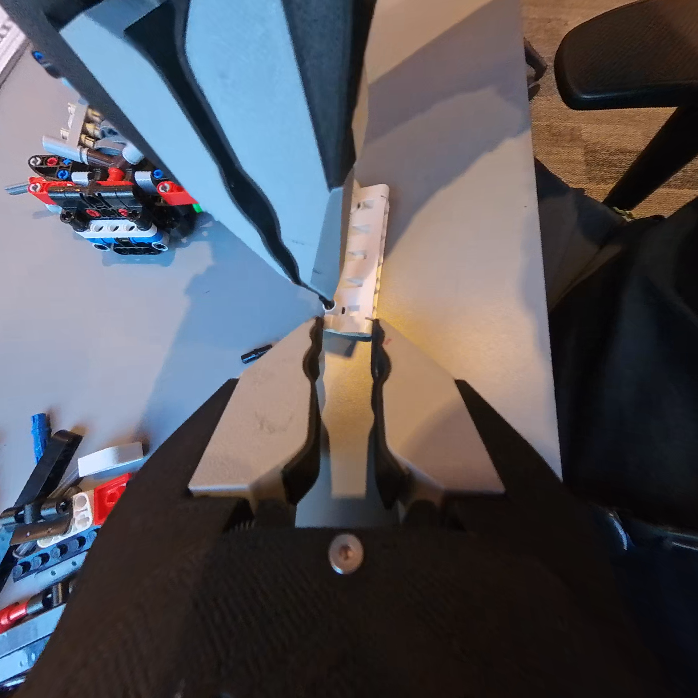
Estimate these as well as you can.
1. Find which of the point at 53,103 and the grey desk at pixel 94,321 lies farther from the camera.
The point at 53,103.
2. Identify whichever of the point at 493,85 and the long white ribbed Lego panel at pixel 364,253 lies farther from the camera.
The point at 493,85.
3. Using depth, how far is the point at 53,103 from the long white ribbed Lego panel at pixel 364,253? In metres, please.
0.232 meters.
4. Which has more distance from the camera: the point at 174,94 or the point at 136,607?
The point at 174,94.
5. At what distance from the camera does the point at 581,16 appear? In metres, please.
1.112 meters.
6. Can you tell how far the point at 258,98 is from the camera? In metres, please.
0.063 meters.
7. Check: the point at 187,285 nearer than 0.3 meters to camera?
Yes.
